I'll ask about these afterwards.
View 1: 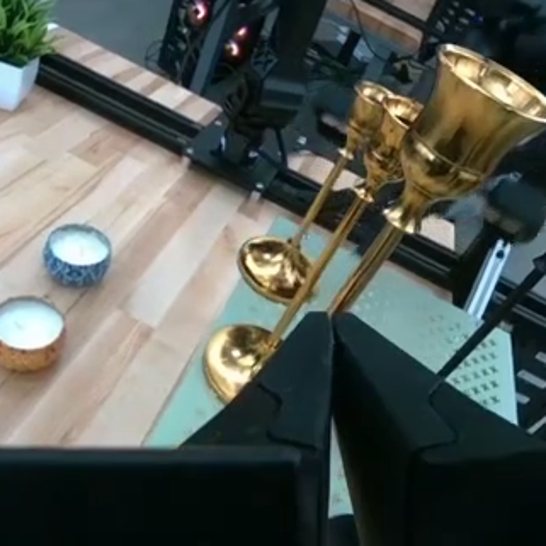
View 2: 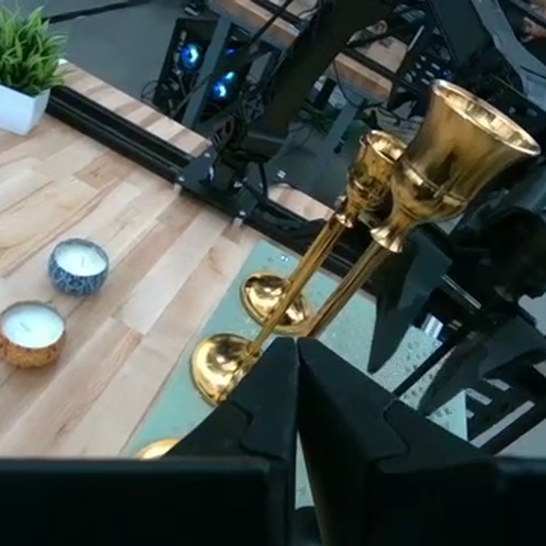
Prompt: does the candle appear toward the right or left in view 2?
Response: left

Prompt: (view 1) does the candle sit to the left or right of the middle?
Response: left

